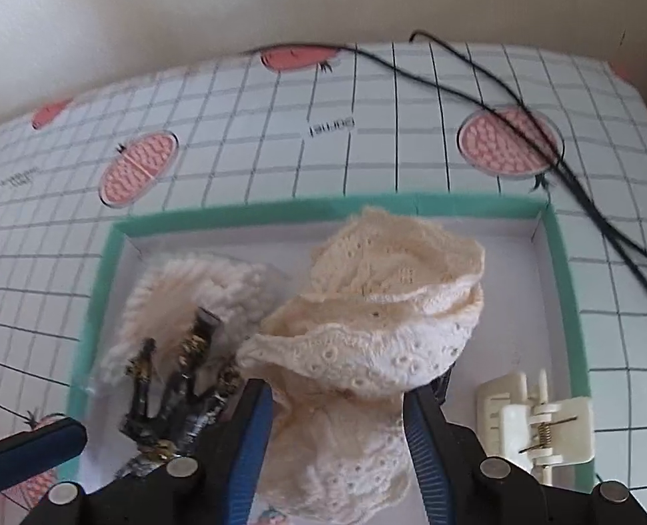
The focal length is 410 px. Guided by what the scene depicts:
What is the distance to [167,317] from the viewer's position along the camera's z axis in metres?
0.175

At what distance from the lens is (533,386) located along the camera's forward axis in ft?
0.434

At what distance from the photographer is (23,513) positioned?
16.8 centimetres

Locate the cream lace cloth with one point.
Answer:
(373, 340)

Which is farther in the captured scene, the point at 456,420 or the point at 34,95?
the point at 34,95

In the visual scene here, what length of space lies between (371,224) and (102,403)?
16.5cm

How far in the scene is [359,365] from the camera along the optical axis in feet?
0.363

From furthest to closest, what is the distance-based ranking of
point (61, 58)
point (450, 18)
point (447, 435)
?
point (61, 58) → point (450, 18) → point (447, 435)

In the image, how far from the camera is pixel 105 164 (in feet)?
0.955

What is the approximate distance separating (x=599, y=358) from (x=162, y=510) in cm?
18.8

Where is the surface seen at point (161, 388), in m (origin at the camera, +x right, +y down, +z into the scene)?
(-0.066, 0.050, 0.152)

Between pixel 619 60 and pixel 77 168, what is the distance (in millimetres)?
518

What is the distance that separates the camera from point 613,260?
0.180m

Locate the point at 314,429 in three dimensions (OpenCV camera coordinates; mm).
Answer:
(-3, 51, 119)

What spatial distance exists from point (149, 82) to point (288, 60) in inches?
5.40

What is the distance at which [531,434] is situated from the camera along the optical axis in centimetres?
11.5

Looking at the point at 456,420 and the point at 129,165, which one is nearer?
the point at 456,420

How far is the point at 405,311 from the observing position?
4.43 inches
